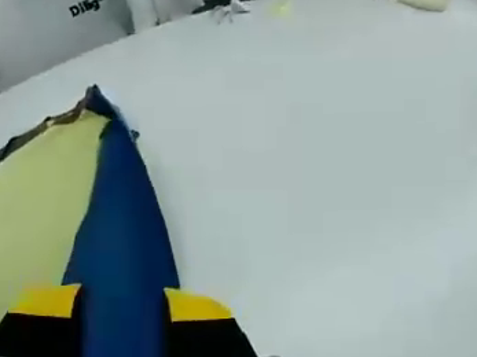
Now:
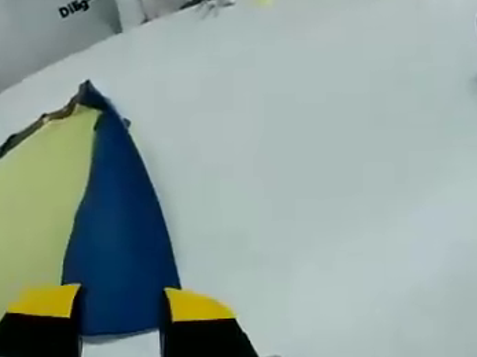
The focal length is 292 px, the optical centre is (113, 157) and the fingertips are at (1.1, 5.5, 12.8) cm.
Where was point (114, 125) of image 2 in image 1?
[121, 134]
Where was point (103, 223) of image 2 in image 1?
[107, 232]
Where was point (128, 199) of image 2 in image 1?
[132, 211]
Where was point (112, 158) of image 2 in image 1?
[117, 168]
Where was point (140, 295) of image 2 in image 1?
[142, 308]
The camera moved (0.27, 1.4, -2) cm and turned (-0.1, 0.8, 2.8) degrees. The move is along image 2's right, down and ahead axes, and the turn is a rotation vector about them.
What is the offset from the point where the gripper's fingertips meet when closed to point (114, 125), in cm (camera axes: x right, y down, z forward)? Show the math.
In image 1: (121, 134)
Lens distortion: small
Without the rotation = (121, 134) rotated by (0.1, -0.8, -2.8) degrees = (116, 133)
Shift in y = 133 - 125 = 8 px, too small to triangulate
Estimated depth ≈ 37.1 cm
Right of the camera = (x - centre x) · depth / focal length = (114 - 113) · 37.1 / 292 = 0.1 cm
Down from the camera = (y - centre y) · depth / focal length = (125 - 157) · 37.1 / 292 = -4.1 cm
From the fingertips = (right, down, depth) - fingertips = (0.1, -4.1, 37.1) - (1.1, 5.5, 12.8) = (-1.0, -9.6, 24.3) cm
Would closing now pinch that exact spot? no
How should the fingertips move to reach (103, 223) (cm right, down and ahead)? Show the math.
In image 1: (107, 232)
Lens distortion: small
Without the rotation = (107, 232) rotated by (0.1, -0.8, -2.8) degrees = (107, 232)
Shift in y = 232 - 223 = 9 px, too small to triangulate
Estimated depth ≈ 24.6 cm
Right of the camera = (x - centre x) · depth / focal length = (103 - 113) · 24.6 / 292 = -0.8 cm
Down from the camera = (y - centre y) · depth / focal length = (223 - 157) · 24.6 / 292 = 5.6 cm
From the fingertips = (right, down, depth) - fingertips = (-0.8, 5.6, 24.6) - (1.1, 5.5, 12.8) = (-1.9, 0.1, 11.8) cm
Would closing now pinch that exact spot? no
